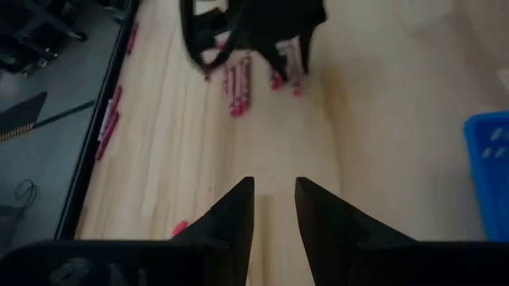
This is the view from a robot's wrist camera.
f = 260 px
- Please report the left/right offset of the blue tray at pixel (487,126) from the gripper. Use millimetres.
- The lateral move that lines the hand up with the blue tray is 132 mm right.
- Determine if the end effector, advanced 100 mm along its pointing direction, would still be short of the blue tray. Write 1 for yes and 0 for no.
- 0
